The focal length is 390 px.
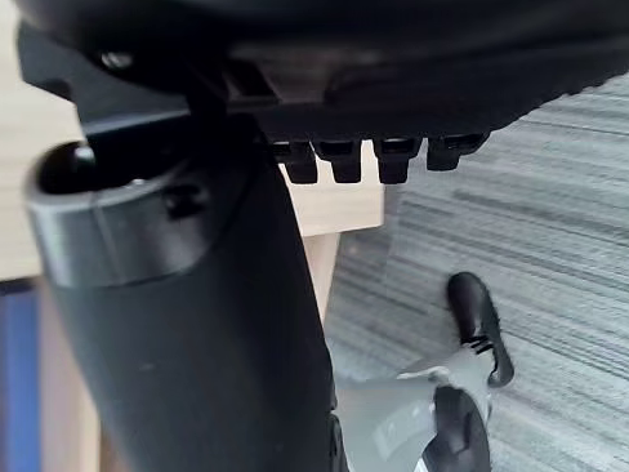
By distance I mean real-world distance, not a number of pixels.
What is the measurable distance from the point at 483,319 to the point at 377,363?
24.9 centimetres

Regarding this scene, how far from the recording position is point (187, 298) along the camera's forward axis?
0.06m

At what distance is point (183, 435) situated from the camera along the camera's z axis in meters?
0.06

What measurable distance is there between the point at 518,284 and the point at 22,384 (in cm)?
70.2

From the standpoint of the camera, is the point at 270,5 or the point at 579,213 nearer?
the point at 270,5

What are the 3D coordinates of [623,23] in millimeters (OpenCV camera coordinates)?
(37, -26, 43)

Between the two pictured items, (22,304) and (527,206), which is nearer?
(22,304)

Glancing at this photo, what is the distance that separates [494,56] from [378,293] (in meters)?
0.71

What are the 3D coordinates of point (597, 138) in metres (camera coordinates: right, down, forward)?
(0.387, -0.134, 0.495)

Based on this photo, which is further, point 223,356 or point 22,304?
point 22,304

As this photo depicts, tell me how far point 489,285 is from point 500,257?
2.02 inches

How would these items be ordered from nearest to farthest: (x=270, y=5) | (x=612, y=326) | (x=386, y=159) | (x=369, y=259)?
(x=270, y=5), (x=386, y=159), (x=612, y=326), (x=369, y=259)

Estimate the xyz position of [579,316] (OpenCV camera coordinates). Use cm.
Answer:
(38.7, 11.8, 52.9)

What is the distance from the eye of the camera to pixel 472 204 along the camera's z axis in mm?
611

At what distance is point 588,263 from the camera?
0.52 metres

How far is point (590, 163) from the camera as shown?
50.3cm

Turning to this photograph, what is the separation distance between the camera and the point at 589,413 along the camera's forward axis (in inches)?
20.95

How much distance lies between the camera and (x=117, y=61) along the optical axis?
0.05 metres

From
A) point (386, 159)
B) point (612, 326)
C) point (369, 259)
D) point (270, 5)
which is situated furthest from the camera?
point (369, 259)

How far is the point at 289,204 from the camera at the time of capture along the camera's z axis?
69 millimetres

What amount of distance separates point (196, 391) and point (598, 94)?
0.63m

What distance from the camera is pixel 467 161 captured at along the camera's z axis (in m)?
0.61

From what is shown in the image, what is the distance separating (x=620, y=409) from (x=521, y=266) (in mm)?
239
